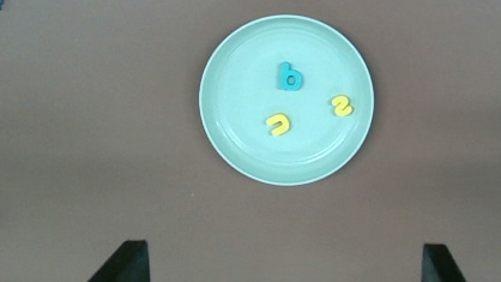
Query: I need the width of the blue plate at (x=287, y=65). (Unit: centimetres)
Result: 19.9
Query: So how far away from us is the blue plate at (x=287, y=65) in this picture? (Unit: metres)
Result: 0.537
